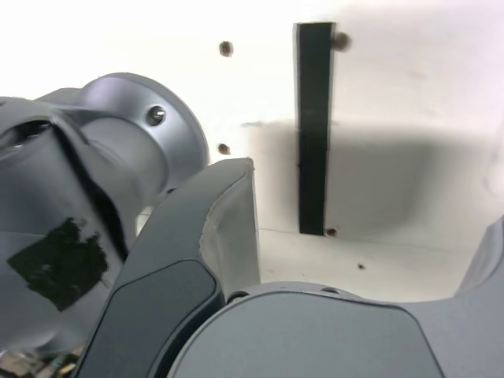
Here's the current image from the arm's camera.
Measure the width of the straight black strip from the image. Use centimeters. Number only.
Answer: 1.9
